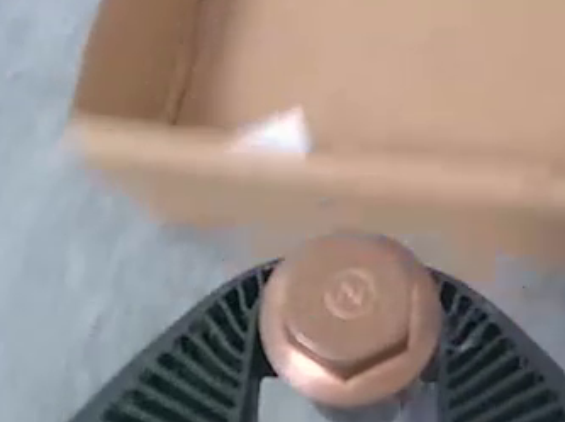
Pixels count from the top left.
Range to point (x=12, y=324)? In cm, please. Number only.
29.9
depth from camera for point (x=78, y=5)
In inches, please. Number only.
13.8
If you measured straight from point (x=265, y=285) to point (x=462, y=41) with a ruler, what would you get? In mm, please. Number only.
218
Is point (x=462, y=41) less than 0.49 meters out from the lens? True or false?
true
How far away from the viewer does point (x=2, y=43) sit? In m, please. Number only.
0.349
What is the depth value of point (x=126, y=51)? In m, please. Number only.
0.278
